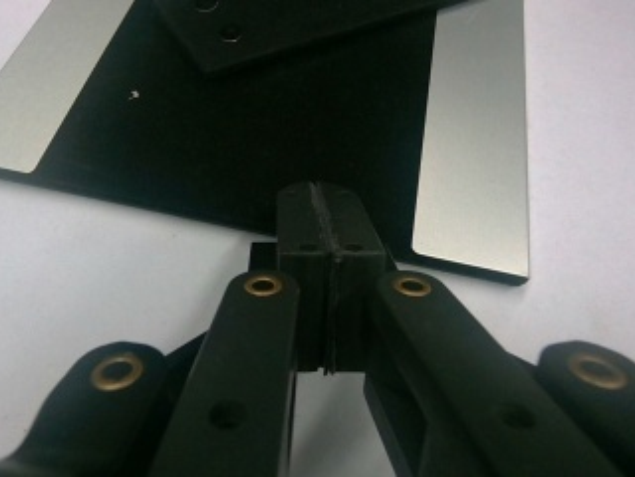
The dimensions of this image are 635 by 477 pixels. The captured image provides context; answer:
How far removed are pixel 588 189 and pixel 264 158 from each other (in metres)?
0.091

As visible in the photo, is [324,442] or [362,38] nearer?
[324,442]

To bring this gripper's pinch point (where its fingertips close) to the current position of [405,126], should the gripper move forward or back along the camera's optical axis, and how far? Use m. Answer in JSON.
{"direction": "forward", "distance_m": 0.024}

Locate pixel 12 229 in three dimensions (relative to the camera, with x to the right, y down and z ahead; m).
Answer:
(-0.081, -0.002, 0.108)

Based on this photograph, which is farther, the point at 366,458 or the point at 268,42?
the point at 268,42

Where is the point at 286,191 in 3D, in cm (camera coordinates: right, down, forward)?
(-0.7, -1.1, 10.2)

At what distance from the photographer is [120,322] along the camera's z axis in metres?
0.099

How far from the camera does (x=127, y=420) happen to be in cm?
5.0

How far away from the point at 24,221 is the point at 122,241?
28mm

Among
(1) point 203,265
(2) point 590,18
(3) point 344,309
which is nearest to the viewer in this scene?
(3) point 344,309

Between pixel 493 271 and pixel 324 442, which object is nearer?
pixel 324 442

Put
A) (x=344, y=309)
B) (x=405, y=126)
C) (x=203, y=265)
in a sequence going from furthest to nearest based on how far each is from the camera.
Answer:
(x=405, y=126), (x=203, y=265), (x=344, y=309)

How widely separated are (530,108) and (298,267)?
0.338 feet

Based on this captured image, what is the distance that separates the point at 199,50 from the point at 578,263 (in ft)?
0.410

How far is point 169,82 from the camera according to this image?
0.434 ft

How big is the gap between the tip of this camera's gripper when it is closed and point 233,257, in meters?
0.021

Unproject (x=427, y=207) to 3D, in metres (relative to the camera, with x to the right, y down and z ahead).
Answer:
(0.030, -0.008, 0.120)

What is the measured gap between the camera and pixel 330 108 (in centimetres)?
13.2

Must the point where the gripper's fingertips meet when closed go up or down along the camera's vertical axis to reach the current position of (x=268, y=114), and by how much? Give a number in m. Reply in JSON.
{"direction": "up", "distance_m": 0.031}

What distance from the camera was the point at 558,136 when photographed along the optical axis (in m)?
0.134

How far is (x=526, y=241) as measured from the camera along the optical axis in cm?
11.7

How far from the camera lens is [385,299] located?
0.071 m

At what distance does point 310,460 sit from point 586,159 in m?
0.113

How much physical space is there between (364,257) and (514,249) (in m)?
0.057

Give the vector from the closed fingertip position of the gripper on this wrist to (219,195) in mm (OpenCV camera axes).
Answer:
(-22, -7, 3)

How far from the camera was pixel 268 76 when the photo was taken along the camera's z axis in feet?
0.445

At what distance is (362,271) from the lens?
3.07 inches
